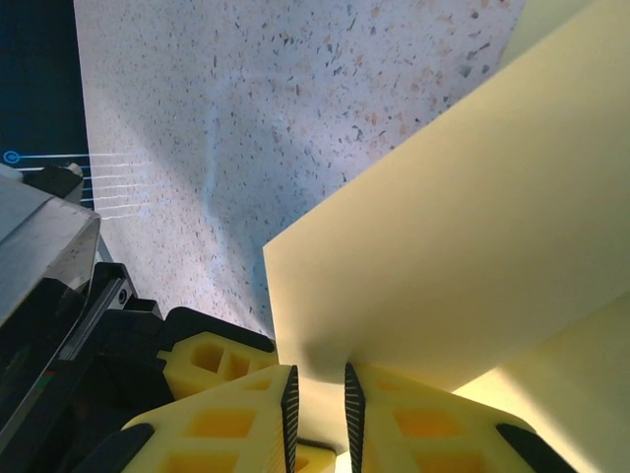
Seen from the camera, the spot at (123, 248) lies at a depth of 447 millimeters.
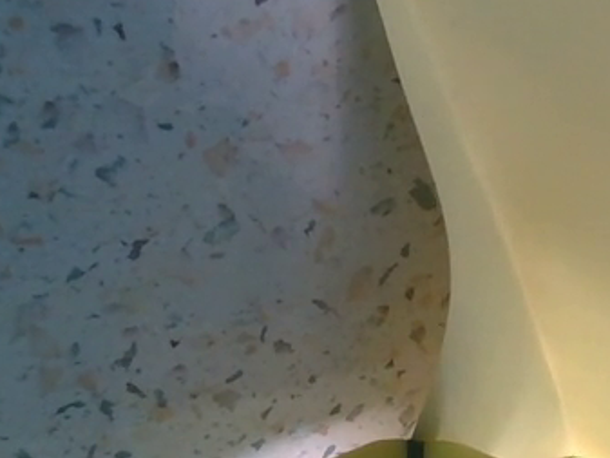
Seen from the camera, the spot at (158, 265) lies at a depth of 87 millimeters.
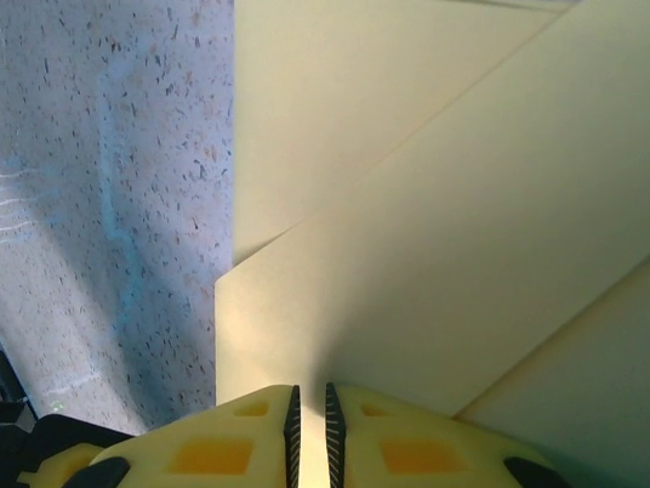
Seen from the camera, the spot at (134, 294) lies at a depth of 163 millimeters.
